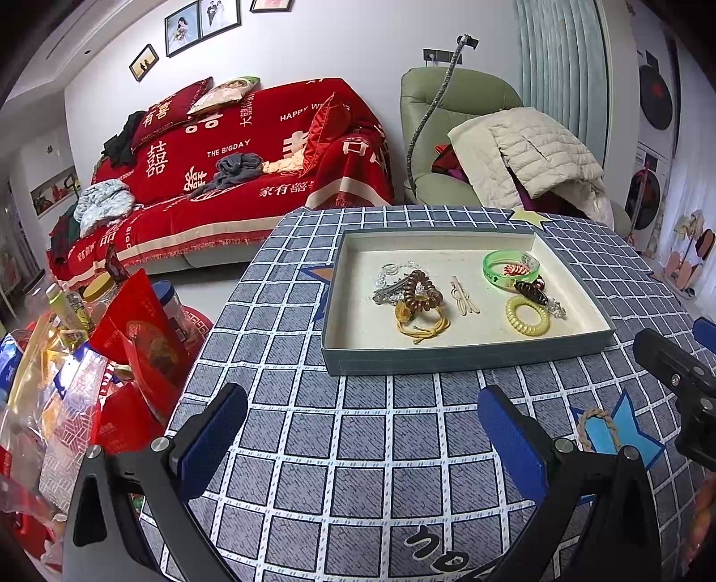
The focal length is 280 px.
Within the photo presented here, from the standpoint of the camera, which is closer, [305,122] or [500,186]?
[500,186]

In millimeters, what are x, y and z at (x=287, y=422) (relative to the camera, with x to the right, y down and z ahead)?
(-59, 92, 200)

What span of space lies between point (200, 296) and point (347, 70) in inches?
62.72

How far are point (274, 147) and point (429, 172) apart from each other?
0.91 m

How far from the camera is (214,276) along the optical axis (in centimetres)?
134.2

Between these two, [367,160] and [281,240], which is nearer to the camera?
[281,240]

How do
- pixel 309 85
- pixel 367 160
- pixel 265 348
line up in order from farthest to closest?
pixel 309 85
pixel 367 160
pixel 265 348

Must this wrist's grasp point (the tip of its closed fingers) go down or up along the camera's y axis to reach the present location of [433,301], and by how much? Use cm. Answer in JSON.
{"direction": "up", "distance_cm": 4.0}

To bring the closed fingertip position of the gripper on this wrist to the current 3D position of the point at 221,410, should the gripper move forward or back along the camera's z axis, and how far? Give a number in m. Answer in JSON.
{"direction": "back", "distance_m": 0.049}

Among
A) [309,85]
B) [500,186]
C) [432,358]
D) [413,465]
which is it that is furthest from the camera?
[309,85]

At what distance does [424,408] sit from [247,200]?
1.11 metres

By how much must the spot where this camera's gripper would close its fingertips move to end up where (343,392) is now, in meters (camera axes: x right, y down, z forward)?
(-0.014, 0.036, 0.088)

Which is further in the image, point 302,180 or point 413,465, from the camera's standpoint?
point 302,180

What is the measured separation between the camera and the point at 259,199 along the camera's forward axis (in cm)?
102.0

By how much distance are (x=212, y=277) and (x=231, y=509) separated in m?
1.43

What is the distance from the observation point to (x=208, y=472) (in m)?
0.07

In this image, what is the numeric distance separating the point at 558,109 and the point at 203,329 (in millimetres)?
1863

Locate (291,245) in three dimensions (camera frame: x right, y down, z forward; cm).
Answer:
(-10.9, -9.6, 42.0)

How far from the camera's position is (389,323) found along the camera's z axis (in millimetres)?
272

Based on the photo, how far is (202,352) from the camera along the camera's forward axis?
25.9cm

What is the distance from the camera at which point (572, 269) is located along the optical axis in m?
0.27

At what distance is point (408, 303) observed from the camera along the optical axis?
0.26m

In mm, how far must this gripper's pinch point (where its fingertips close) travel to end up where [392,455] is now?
86

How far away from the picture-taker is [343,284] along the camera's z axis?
320mm

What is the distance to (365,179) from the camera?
3.008 ft

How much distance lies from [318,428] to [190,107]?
6.513ft

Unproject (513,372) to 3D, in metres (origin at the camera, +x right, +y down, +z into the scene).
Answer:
(0.135, 0.059, 0.216)
